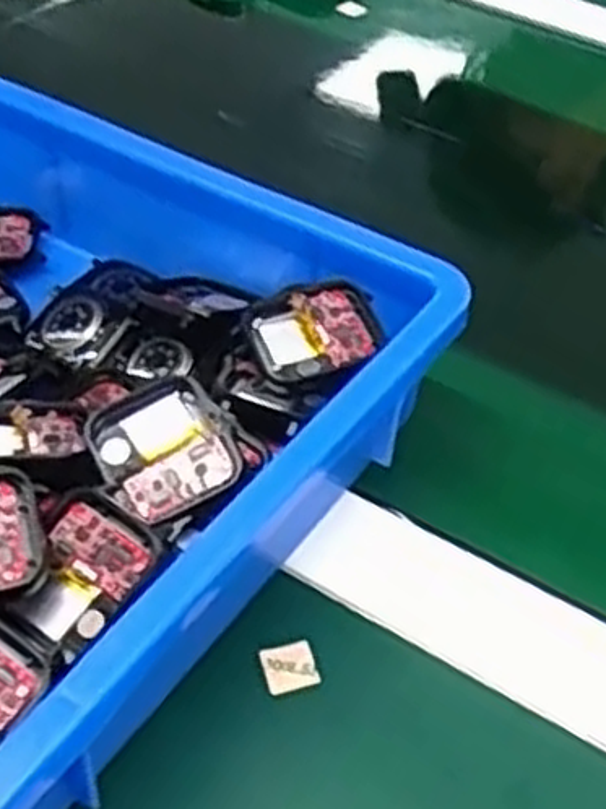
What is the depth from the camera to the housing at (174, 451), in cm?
31.8
